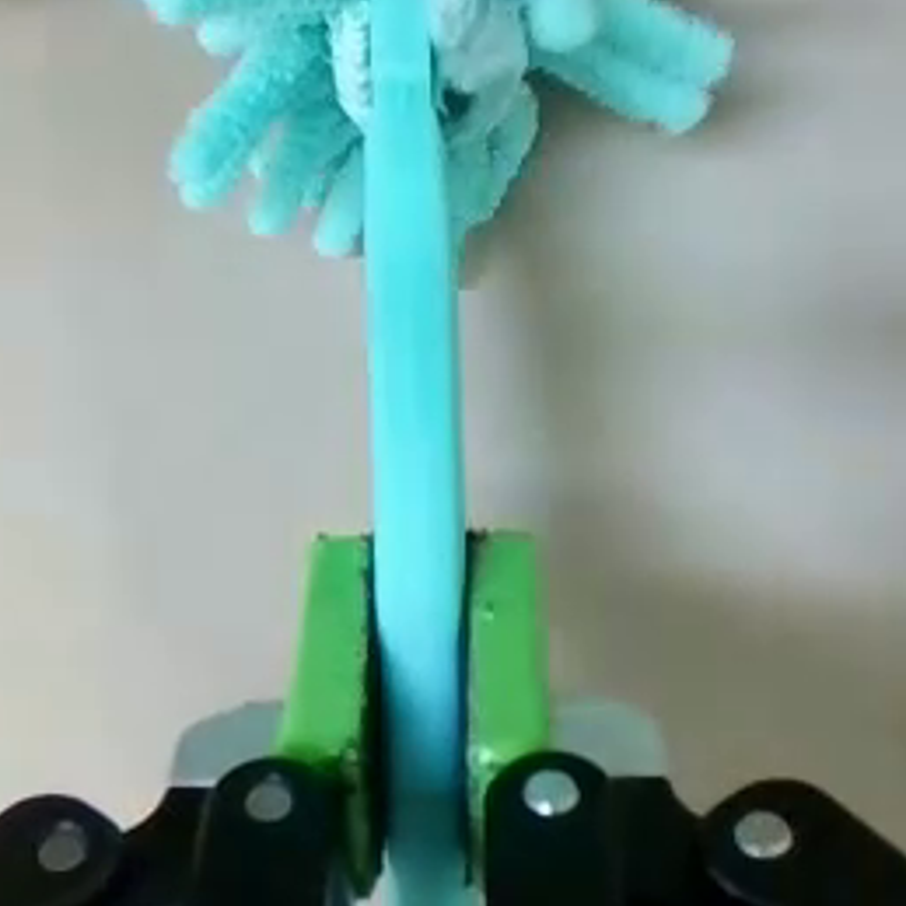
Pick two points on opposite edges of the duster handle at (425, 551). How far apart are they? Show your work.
Actual size ≈ 1.0 cm
Opposite edges: (370, 554), (468, 550)
Apparent size = √((468 - 370)² + (554 - 550)²) = 98 px
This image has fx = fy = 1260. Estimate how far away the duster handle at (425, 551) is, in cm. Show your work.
Depth = focal length × actual size / apparent size = 1260 × 1.0 / 98 = 12.9 cm
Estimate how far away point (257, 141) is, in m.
0.168
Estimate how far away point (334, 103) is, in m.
0.169
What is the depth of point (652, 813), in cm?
10.0
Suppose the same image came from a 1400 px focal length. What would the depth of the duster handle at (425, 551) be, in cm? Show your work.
Depth = focal length × actual size / apparent size = 1400 × 1.0 / 98 = 14.3 cm
